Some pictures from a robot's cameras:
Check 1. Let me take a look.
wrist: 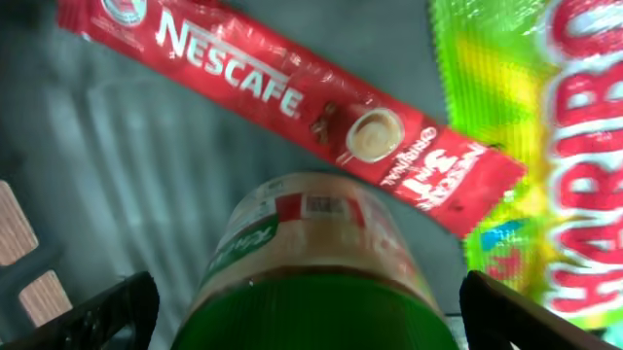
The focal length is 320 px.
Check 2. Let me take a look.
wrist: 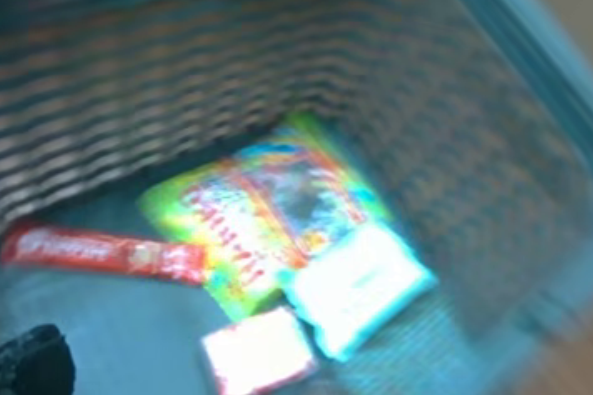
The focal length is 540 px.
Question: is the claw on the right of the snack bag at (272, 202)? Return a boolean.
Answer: true

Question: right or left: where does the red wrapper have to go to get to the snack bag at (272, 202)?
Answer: right

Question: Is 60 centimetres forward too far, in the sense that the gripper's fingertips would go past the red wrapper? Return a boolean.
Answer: true

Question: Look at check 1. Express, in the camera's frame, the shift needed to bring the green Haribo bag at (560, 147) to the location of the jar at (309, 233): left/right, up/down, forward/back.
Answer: left by 7.7 centimetres; down by 2.2 centimetres; back by 2.2 centimetres

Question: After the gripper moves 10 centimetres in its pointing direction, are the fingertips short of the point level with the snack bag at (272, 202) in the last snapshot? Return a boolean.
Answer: true

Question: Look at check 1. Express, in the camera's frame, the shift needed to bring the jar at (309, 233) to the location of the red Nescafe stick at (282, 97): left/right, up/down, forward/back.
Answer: left by 0.9 centimetres; up by 3.9 centimetres; forward by 2.9 centimetres

